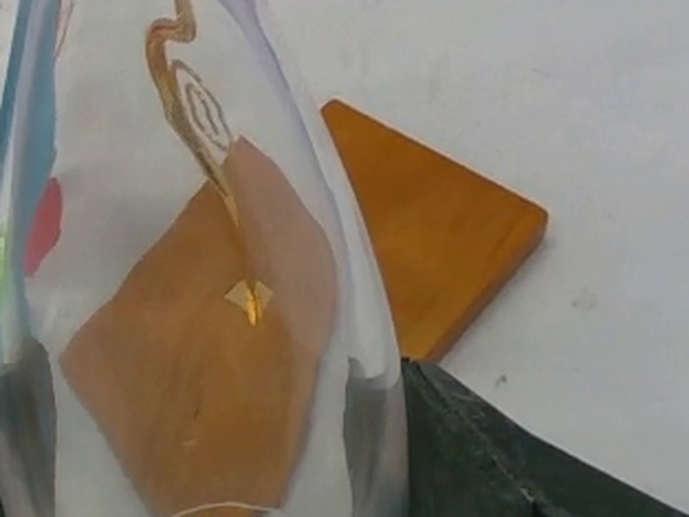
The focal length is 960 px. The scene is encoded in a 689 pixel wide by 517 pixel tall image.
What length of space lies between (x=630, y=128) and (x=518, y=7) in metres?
0.101

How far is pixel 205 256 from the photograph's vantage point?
0.300 feet

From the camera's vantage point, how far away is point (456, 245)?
41.7 cm

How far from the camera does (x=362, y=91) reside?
50.0 centimetres

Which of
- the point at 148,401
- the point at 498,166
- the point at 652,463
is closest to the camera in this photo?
the point at 148,401

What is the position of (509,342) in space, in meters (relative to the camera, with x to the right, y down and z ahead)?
(0.068, 0.035, 0.411)

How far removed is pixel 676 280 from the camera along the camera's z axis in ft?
1.406

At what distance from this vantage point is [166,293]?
92 millimetres

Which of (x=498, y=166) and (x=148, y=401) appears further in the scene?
(x=498, y=166)

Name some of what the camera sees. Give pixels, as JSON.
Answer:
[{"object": "wine glass", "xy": [181, 234]}]

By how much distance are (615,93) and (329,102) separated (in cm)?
14.4

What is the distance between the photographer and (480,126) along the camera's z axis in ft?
1.586

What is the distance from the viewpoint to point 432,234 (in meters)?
0.420

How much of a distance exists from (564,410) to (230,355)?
12.53 inches

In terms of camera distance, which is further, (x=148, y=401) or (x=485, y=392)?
(x=485, y=392)

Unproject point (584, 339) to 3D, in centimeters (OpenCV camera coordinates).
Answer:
(9.8, 3.4, 41.2)

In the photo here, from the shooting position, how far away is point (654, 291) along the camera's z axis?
1.394 ft
